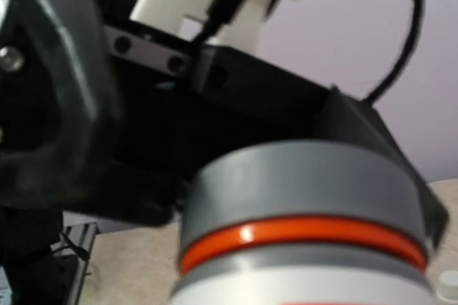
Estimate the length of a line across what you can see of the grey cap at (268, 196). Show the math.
Physical span ≈ 4.4 cm
Opposite edges: (188, 199), (416, 191)
Apparent span = √((416 - 188)² + (199 - 191)²) = 228 px
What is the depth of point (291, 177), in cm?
8.2
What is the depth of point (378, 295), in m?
0.07
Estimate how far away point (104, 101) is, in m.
0.08
